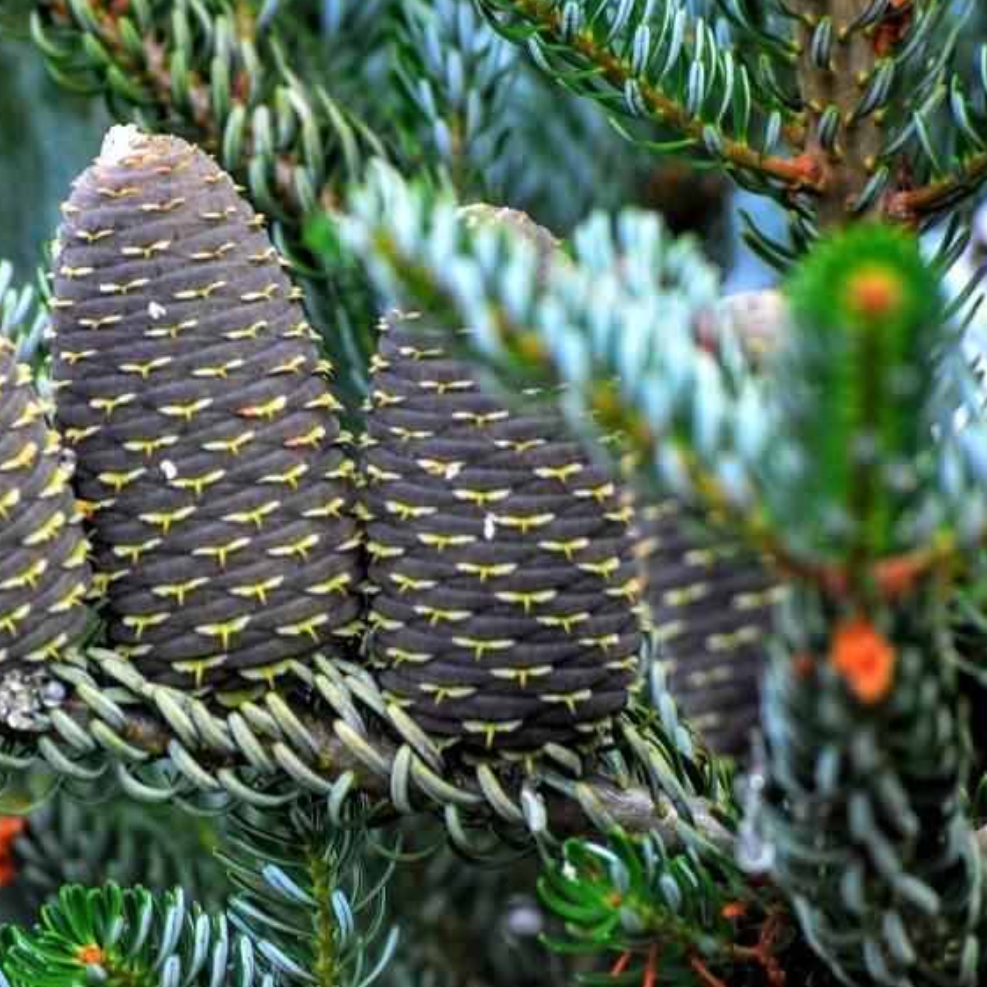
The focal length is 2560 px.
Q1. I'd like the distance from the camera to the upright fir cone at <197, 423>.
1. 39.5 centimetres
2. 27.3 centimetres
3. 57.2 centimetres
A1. 2

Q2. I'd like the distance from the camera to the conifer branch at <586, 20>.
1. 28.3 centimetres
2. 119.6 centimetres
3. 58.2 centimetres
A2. 1

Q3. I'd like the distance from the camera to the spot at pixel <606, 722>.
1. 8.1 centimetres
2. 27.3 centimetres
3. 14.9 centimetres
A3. 2

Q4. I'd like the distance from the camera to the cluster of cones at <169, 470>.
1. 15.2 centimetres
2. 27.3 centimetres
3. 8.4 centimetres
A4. 2

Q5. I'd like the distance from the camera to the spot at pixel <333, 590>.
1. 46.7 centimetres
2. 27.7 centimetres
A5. 2

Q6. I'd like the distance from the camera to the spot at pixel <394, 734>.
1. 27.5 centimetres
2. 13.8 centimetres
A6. 1

